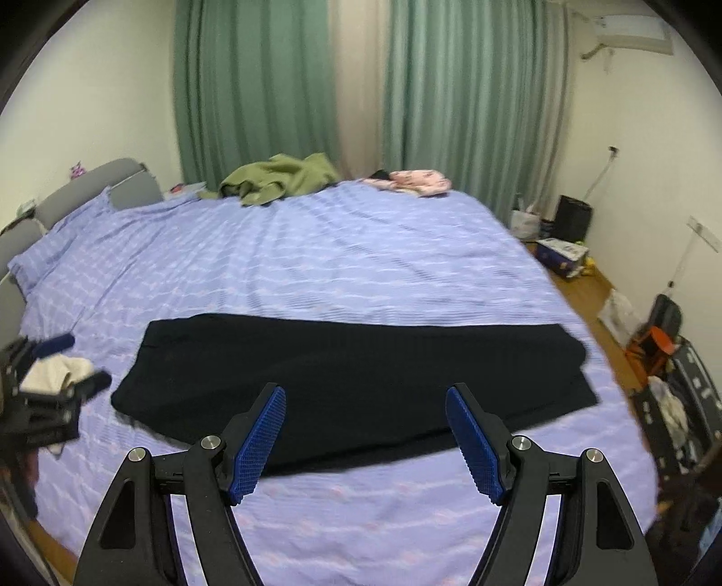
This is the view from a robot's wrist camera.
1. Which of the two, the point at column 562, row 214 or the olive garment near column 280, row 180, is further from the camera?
point at column 562, row 214
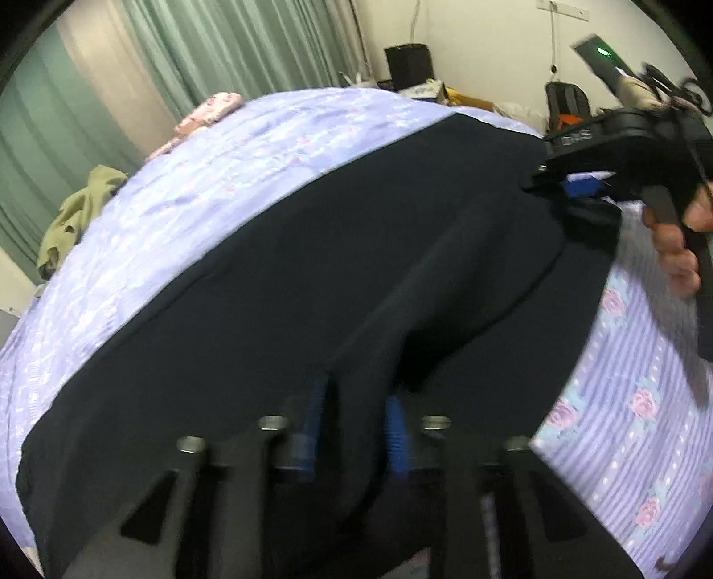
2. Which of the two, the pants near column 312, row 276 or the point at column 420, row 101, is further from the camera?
point at column 420, row 101
